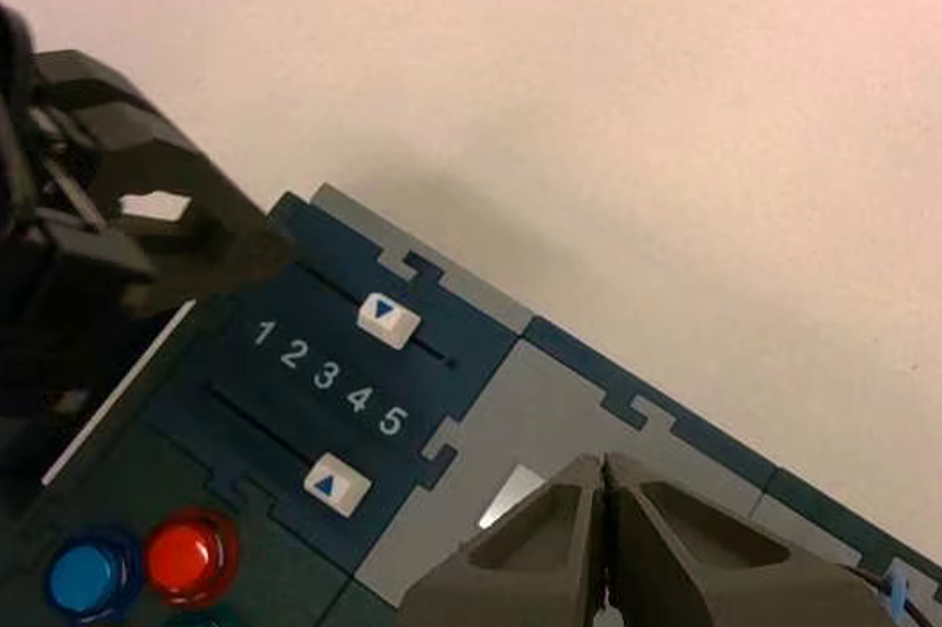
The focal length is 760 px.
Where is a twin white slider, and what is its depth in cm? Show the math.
Pixel: (338, 485)
Endpoints: (312, 468), (360, 501)
Apparent size = sqrt((360 - 312)**2 + (501 - 468)**2) = 58 px
Physical size ~ 1.9 cm
Depth = focal length * physical size / apparent size = 760 * 1.9 / 58 = 24.9 cm
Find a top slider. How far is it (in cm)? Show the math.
Pixel: (386, 317)
Endpoints: (363, 304), (410, 335)
Apparent size = sqrt((410 - 363)**2 + (335 - 304)**2) = 56 px
Physical size ~ 1.9 cm
Depth = focal length * physical size / apparent size = 760 * 1.9 / 56 = 25.8 cm
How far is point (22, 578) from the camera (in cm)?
25.4
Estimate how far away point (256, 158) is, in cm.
39.0
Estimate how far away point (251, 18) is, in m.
0.415
